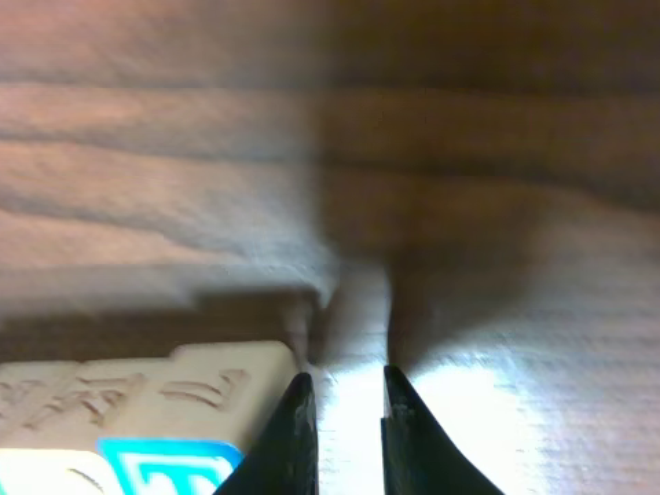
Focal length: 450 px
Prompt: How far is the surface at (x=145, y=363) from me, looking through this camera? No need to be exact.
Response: About 0.11 meters from the camera.

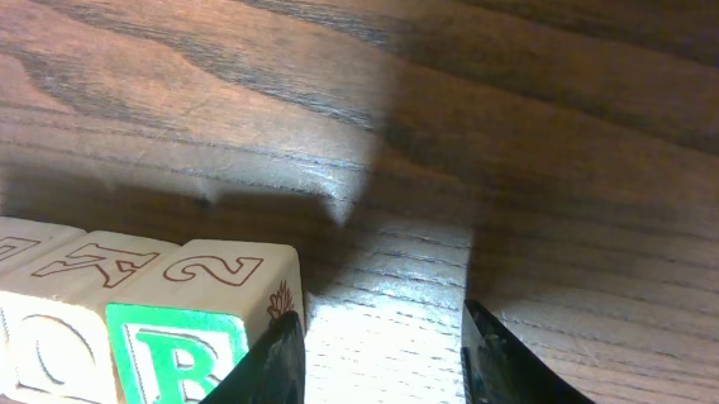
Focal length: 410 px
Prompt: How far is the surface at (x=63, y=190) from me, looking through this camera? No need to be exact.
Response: About 0.11 meters from the camera.

